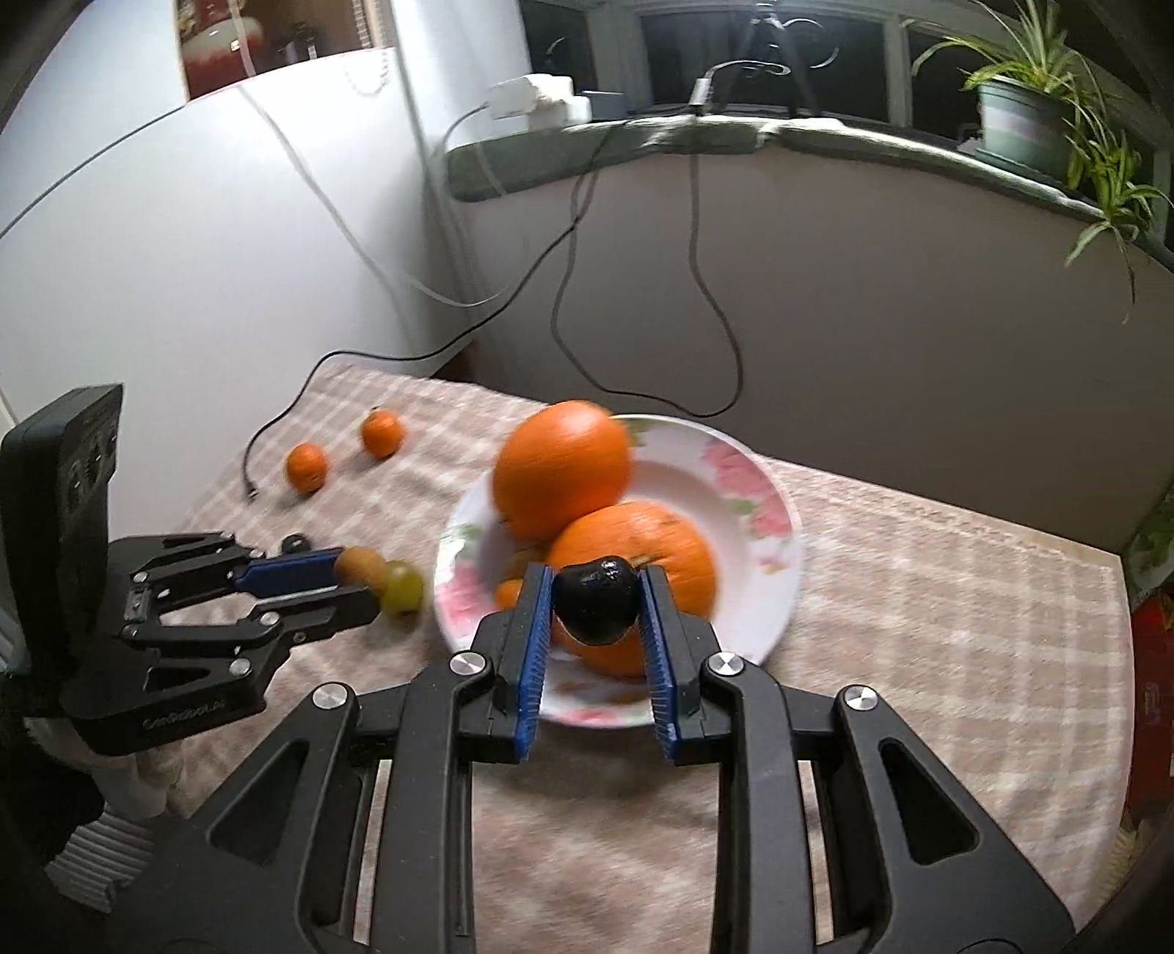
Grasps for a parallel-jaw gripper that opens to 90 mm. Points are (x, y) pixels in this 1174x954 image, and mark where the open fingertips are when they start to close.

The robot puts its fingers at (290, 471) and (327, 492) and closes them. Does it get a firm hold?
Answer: Yes

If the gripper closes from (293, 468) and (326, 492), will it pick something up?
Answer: Yes

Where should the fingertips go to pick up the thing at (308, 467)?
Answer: [[288, 495], [332, 456]]

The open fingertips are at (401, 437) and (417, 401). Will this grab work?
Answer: No

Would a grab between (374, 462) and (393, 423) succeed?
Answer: Yes

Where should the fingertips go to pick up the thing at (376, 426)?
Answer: [[368, 473], [398, 413]]

